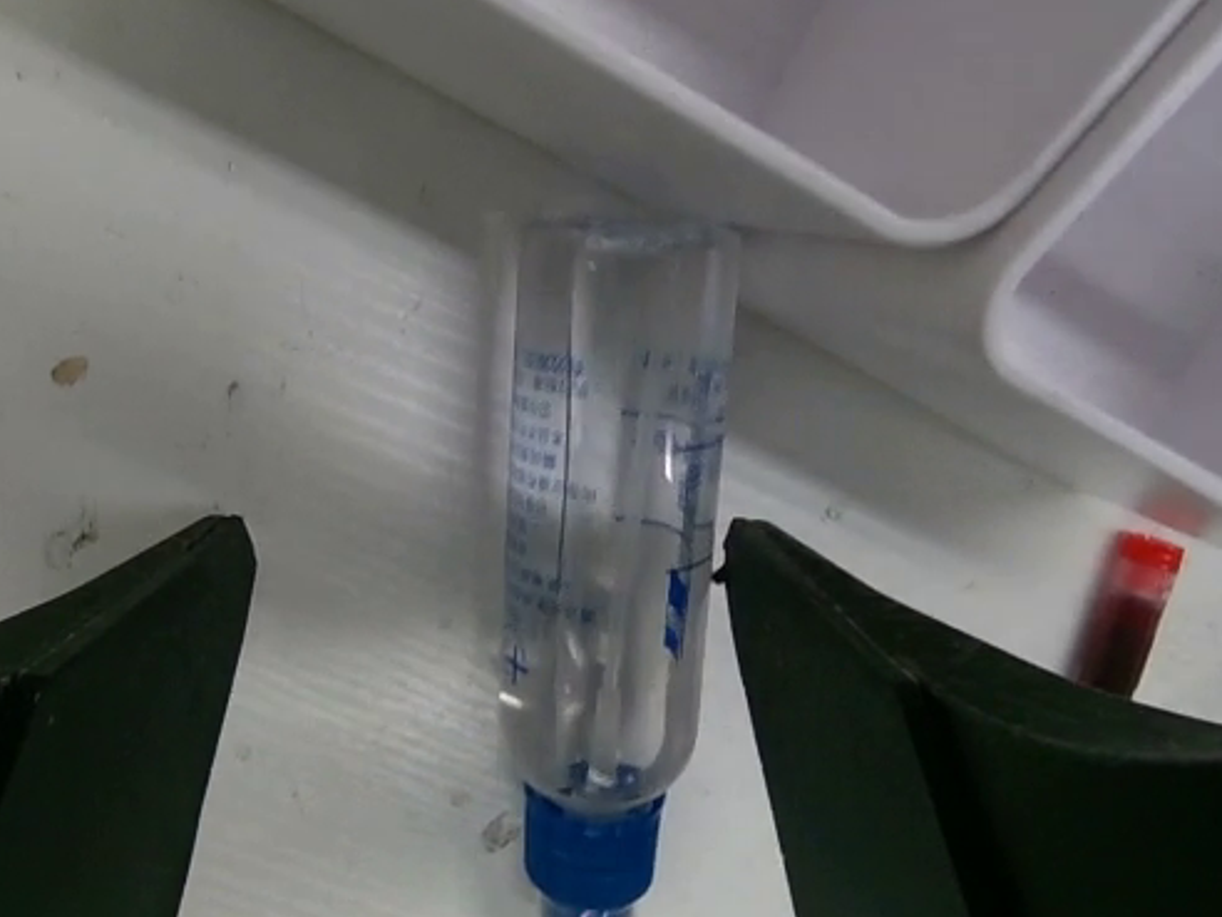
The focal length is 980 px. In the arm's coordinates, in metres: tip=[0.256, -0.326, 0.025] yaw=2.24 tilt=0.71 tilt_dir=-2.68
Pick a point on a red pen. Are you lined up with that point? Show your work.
Red pen: pixel (1126, 597)
Going straight down, the gripper lands at: (475, 507)
Offset right in the image ≈ 0.122 m
Offset up in the image ≈ -0.023 m
Image right, in the arm's axes = (cos(yaw), sin(yaw)) = (cos(2.24), sin(2.24)) = (-0.620, 0.784)
Image up, in the arm's axes = (-sin(yaw), cos(yaw)) = (-0.784, -0.620)
Move = offset right × image right + offset up × image up = 0.122 × (-0.620, 0.784) + (-0.023) × (-0.784, -0.620) = (-0.058, 0.110) m
Target = tip + move = (0.256, -0.326) + (-0.058, 0.110) = (0.198, -0.216) m
Length of the move = √((-0.058)² + 0.110²) = 0.124 m
Lined up (within 0.02 m)? 0.124 ≥ 0.02, so no
